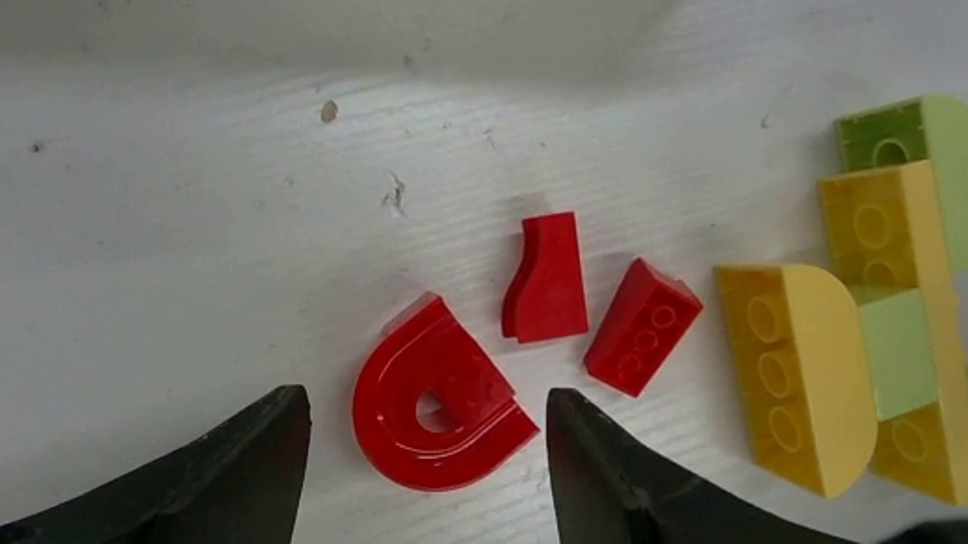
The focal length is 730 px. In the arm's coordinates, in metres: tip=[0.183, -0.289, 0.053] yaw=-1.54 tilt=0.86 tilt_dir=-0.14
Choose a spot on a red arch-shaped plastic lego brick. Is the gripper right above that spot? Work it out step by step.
Red arch-shaped plastic lego brick: pixel (426, 359)
Spot straight below the gripper: (418, 384)
Gap right in the picture ≈ 0.002 m
Gap up in the picture ≈ 0.007 m
Picture right, in the arm's axes = (cos(yaw), sin(yaw)) = (cos(-1.54), sin(-1.54)) = (0.031, -1.000)
Picture up, in the arm's axes = (-sin(yaw), cos(yaw)) = (1.000, 0.031)
Move = gap right × picture right + gap up × picture up = 0.002 × (0.031, -1.000) + 0.007 × (1.000, 0.031) = (0.007, -0.002) m
Target = tip + move = (0.183, -0.289) + (0.007, -0.002) = (0.190, -0.291) m
Length of the move = √(0.007² + (-0.002)²) = 0.007 m
Lined up (within 0.02 m)? 0.007 < 0.02, so yes
